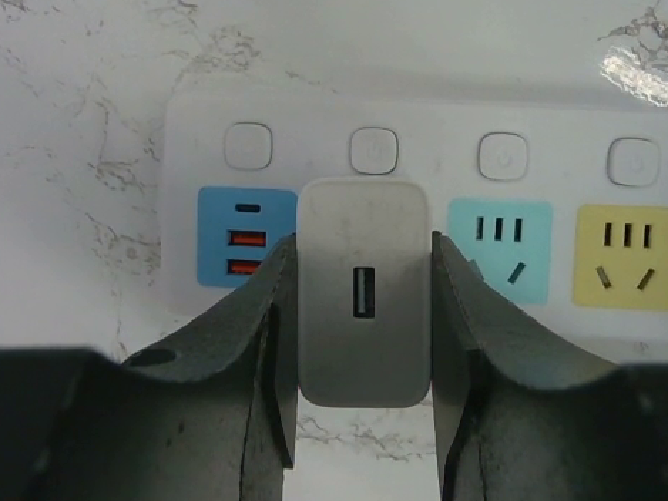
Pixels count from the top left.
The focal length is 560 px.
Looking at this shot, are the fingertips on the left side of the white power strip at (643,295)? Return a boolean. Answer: true
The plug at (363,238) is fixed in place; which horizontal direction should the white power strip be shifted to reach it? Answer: left
